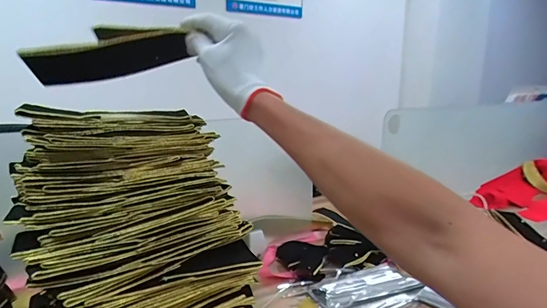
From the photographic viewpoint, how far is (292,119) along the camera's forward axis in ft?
1.20

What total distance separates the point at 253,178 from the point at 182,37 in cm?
68.8

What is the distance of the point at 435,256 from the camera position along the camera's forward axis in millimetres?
268

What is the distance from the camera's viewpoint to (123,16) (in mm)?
1982

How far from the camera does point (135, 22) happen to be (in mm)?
2156

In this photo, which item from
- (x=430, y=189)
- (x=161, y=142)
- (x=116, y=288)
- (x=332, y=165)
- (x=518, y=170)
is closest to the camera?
(x=430, y=189)

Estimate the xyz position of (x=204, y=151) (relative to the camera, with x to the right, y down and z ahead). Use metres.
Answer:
(-0.096, -0.003, 0.524)

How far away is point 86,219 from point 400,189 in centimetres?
33.3

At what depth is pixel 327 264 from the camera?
75.7cm

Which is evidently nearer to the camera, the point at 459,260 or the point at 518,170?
the point at 459,260

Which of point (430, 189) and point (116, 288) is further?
point (116, 288)

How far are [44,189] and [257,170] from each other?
0.70 metres

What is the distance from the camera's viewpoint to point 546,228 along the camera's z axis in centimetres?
99.2

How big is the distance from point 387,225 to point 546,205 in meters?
1.11

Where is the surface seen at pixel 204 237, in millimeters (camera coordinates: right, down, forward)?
(-80, 96, 432)

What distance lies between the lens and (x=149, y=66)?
496 mm

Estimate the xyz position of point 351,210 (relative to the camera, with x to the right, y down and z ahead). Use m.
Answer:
(0.066, 0.048, 0.318)

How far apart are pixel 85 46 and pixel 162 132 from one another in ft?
0.46

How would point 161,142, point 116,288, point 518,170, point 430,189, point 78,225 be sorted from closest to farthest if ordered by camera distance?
1. point 430,189
2. point 116,288
3. point 78,225
4. point 161,142
5. point 518,170

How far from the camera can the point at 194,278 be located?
1.308 feet

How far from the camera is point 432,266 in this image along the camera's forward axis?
0.27 meters

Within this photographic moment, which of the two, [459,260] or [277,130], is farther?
[277,130]

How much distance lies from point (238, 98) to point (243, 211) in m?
0.83
